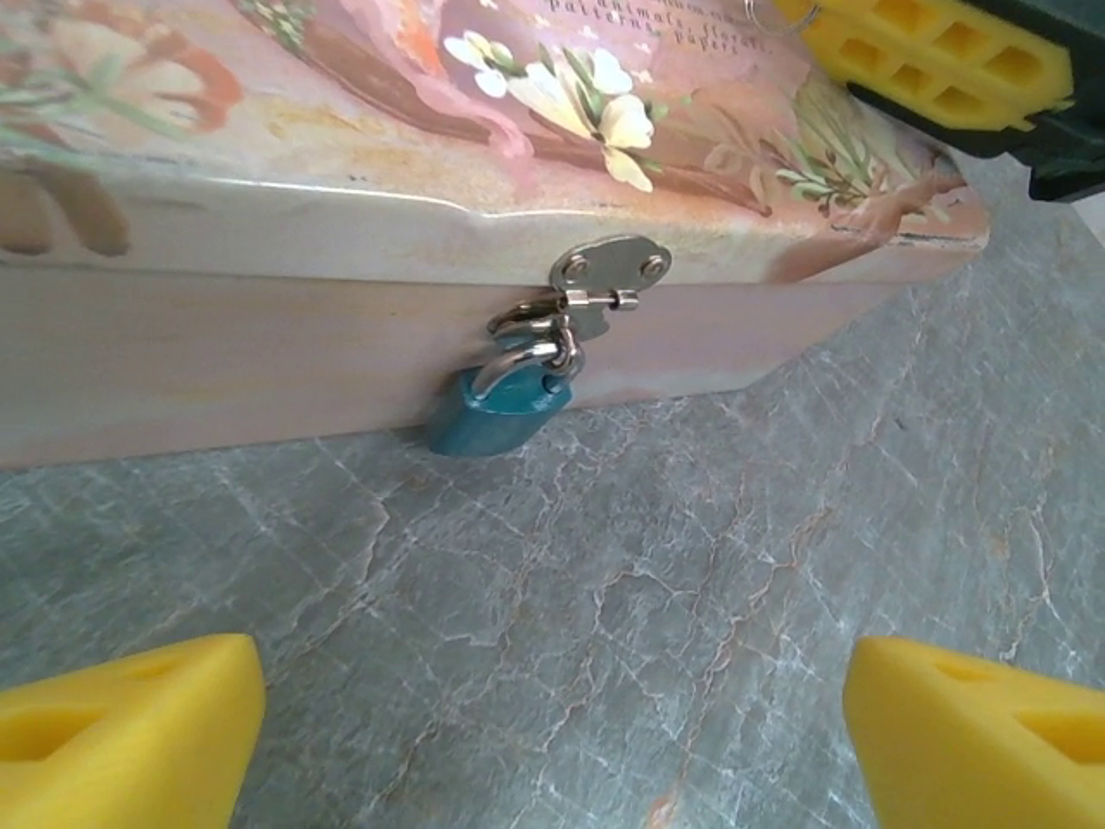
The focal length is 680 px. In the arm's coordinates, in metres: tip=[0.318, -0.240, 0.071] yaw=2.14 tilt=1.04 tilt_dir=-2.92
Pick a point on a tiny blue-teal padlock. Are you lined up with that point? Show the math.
Tiny blue-teal padlock: pixel (496, 405)
Going straight down, the gripper lands at: (412, 706)
Gap right in the picture ≈ -0.001 m
Gap up in the picture ≈ 0.052 m
Picture right, in the arm's axes = (cos(yaw), sin(yaw)) = (cos(2.14), sin(2.14)) = (-0.539, 0.842)
Picture up, in the arm's axes = (-sin(yaw), cos(yaw)) = (-0.842, -0.539)
Move = gap right × picture right + gap up × picture up = -0.001 × (-0.539, 0.842) + 0.052 × (-0.842, -0.539) = (-0.043, -0.029) m
Goal = tip + move = (0.318, -0.240) + (-0.043, -0.029) = (0.275, -0.269) m
Distance to move = √((-0.043)² + (-0.029)²) = 0.052 m
Lined up (within 0.02 m)? 0.052 ≥ 0.02, so no
